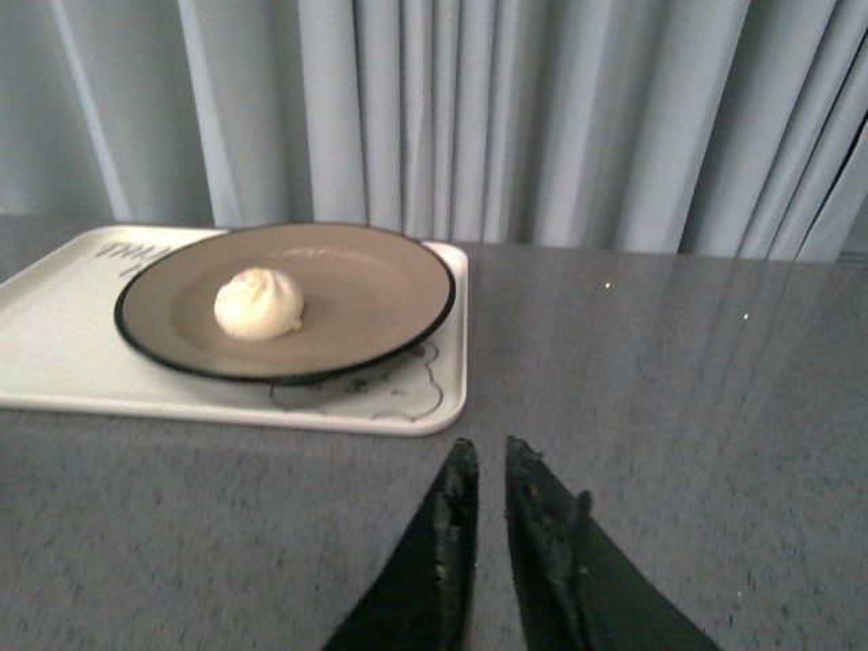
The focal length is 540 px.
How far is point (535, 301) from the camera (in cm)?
49.1
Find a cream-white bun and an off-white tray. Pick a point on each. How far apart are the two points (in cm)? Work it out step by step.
Cream-white bun: at (259, 303), depth ≈ 35.7 cm
Off-white tray: at (54, 341), depth ≈ 40.6 cm
Offset across the image ≈ 17.4 cm
Depth offset = 40.6 - 35.7 = 4.9 cm
Distance = √(offset across the image² + depth offset²) = √(17.4² + 4.9²) = 18.1 cm
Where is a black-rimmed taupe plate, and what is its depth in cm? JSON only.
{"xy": [368, 290], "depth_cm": 43.7}
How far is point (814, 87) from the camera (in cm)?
48.4
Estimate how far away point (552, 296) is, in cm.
50.0
